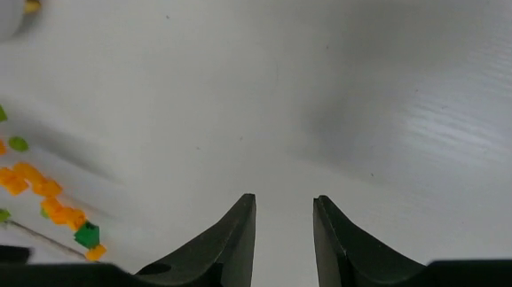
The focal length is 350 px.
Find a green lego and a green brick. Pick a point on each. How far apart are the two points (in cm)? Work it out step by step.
Green lego: at (87, 234), depth ≈ 37.8 cm
Green brick: at (4, 214), depth ≈ 45.1 cm
Difference in the image plane ≈ 15.1 cm
Depth difference = 45.1 - 37.8 = 7.3 cm
Straight-line distance = √(difference in the image plane² + depth difference²) = √(15.1² + 7.3²) = 16.8 cm
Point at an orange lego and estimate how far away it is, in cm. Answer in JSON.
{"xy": [95, 252], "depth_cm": 40.0}
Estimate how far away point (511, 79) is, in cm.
16.2
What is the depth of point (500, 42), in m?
0.16
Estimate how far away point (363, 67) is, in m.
0.18
